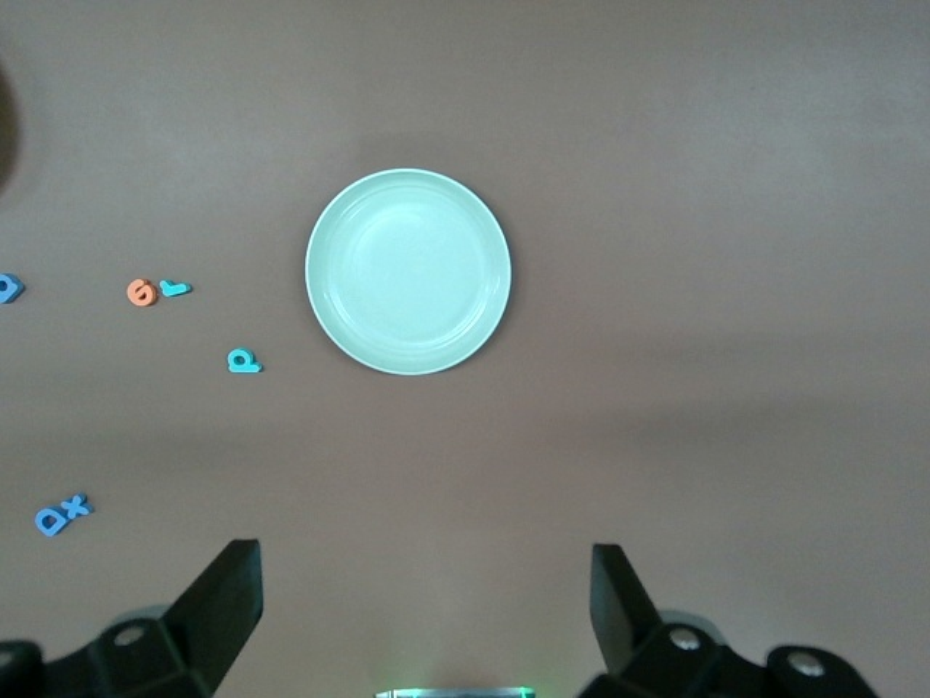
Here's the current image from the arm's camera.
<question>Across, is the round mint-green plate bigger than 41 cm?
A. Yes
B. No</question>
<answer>B.</answer>
